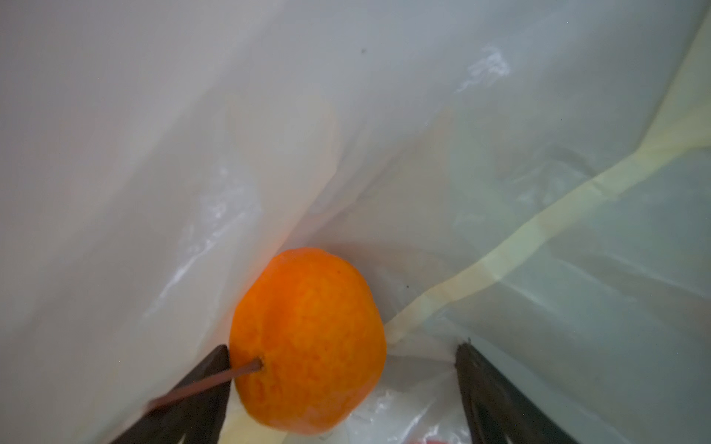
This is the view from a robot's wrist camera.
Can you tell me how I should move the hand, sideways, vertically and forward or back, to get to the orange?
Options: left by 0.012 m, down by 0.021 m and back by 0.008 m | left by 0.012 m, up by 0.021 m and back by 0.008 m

left by 0.012 m, up by 0.021 m and back by 0.008 m

